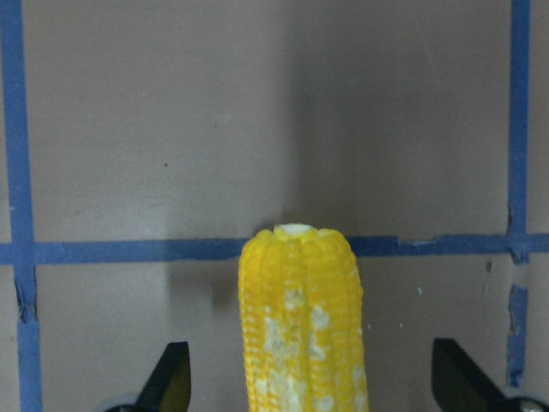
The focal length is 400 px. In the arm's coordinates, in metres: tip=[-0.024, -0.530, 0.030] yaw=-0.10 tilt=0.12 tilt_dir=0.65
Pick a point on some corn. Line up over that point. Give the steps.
Corn: at (300, 291)
Where the gripper would land: (307, 350)
Offset right in the picture ~ -0.004 m
Offset up in the picture ~ 0.028 m
Picture right, in the arm's axes = (cos(yaw), sin(yaw)) = (cos(-0.10), sin(-0.10)) = (0.995, -0.100)
Picture up, in the arm's axes = (-sin(yaw), cos(yaw)) = (0.100, 0.995)
Move = offset right * picture right + offset up * picture up = -0.004 * (0.995, -0.100) + 0.028 * (0.100, 0.995) = (-0.001, 0.028) m
New position = tip + move = (-0.024, -0.530) + (-0.001, 0.028) = (-0.025, -0.502) m
Distance to move = sqrt((-0.001)**2 + 0.028**2) = 0.028 m
Lined up before the move (within 0.02 m)? 0.028 >= 0.02, so no
